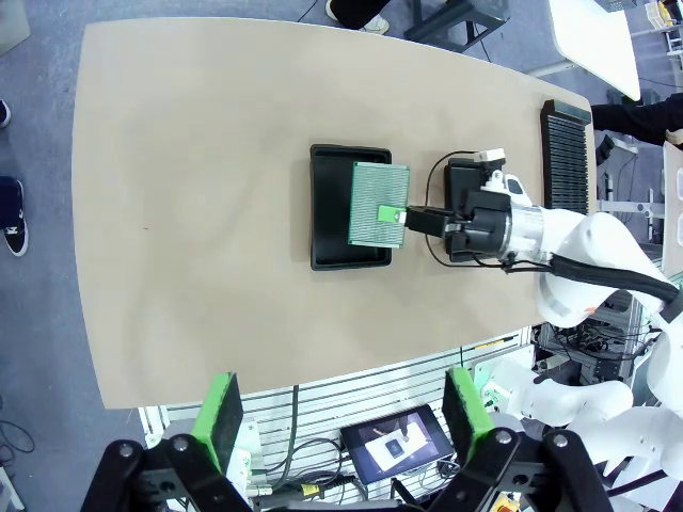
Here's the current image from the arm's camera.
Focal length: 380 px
So how long's the BCB?
It comes to about 0.121 metres.
With the gripper opened to 0.041 metres, will the BCB fit between the fingers? Answer yes or no.
no
How far does the BCB lie from the point of view of this shot?
Somewhere near 0.543 metres.
What is the distance between the camera and the long black ribbed rack?
Somewhere near 0.796 metres.
